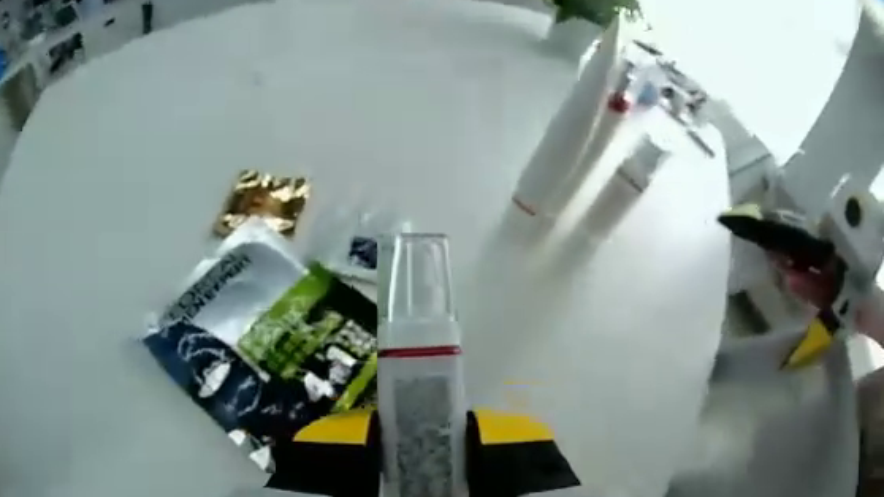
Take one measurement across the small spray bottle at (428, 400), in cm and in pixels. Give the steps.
Physical size ≈ 2.8 cm
Opposite edges: (379, 404), (465, 398)
Size in the image = sqrt((465 - 379)^2 + (404 - 398)^2) = 86 px
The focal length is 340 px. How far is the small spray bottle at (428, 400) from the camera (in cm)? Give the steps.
Depth = focal length * physical size / size in the image = 340 * 2.8 / 86 = 11.1 cm
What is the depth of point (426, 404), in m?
0.101
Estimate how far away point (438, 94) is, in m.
0.382
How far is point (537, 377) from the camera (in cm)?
19.8
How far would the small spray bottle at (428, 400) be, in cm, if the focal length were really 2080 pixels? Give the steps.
Depth = focal length * physical size / size in the image = 2080 * 2.8 / 86 = 67.7 cm
